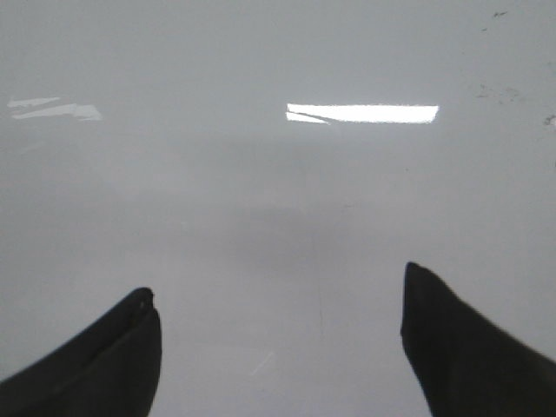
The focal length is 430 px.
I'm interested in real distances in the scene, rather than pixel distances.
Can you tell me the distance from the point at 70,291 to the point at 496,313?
0.357 m

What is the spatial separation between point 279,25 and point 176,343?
0.904 ft

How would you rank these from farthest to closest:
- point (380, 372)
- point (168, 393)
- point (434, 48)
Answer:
point (168, 393), point (380, 372), point (434, 48)

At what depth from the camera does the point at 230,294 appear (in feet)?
1.183

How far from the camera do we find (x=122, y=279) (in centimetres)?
37.3

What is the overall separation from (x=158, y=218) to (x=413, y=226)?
0.684 ft

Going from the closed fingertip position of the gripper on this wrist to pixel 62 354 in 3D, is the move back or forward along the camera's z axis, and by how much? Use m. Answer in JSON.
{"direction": "back", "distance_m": 0.036}

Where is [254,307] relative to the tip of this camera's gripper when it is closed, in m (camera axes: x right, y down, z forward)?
(-0.021, 0.060, 0.243)

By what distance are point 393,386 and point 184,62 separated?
1.020 feet

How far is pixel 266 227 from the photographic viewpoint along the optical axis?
35.1 cm

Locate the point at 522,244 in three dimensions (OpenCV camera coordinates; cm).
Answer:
(18.9, 3.5, 33.0)

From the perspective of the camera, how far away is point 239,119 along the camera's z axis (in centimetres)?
34.3

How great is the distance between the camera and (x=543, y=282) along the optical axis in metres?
0.330

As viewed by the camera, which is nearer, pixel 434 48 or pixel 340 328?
pixel 434 48

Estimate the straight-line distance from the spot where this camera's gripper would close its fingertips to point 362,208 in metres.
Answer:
0.235

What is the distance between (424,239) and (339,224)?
6.7cm

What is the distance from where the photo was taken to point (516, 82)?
0.318m

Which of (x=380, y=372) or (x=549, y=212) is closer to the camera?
(x=549, y=212)

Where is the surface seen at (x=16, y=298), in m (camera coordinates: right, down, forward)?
(-0.234, 0.090, 0.391)

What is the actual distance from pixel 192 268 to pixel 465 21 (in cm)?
28.6

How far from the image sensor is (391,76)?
32.6cm

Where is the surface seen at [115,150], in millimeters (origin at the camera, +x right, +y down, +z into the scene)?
(-134, -40, 359)

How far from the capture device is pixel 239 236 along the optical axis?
1.164 feet

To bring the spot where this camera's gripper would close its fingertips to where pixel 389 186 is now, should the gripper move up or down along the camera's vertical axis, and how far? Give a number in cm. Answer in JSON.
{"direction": "up", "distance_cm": 4.1}

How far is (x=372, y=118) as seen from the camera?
0.331 m

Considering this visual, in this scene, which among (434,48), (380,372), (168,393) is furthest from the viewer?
(168,393)

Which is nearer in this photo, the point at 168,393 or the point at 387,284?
the point at 387,284
